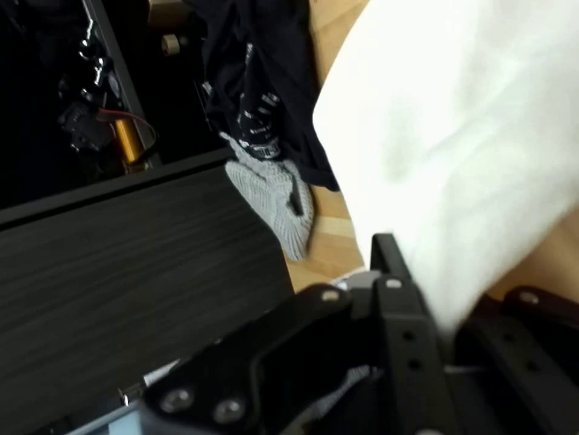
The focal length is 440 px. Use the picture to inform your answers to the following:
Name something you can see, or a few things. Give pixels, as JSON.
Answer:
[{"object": "white cloth", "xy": [477, 132]}]

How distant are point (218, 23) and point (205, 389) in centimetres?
55.1

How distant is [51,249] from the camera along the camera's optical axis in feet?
2.89

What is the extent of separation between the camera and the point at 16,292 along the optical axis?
0.85m

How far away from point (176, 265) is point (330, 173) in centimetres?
56.6

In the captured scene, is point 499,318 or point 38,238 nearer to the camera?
point 499,318

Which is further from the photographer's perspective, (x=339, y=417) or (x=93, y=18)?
(x=93, y=18)

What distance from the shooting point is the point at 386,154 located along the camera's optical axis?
0.18m

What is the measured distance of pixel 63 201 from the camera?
35.32 inches

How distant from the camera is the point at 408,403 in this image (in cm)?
7.2

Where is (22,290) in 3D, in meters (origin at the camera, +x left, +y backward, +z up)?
(0.493, -0.857, -0.136)

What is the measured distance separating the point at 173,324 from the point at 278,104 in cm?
58.1

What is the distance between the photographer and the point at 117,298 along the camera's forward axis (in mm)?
923

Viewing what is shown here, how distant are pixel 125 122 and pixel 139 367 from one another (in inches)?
19.99

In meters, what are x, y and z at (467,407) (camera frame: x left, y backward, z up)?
(-0.034, -0.082, -0.036)

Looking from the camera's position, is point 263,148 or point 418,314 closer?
point 418,314

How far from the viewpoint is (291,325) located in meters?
0.10

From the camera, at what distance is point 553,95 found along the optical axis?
0.12 m
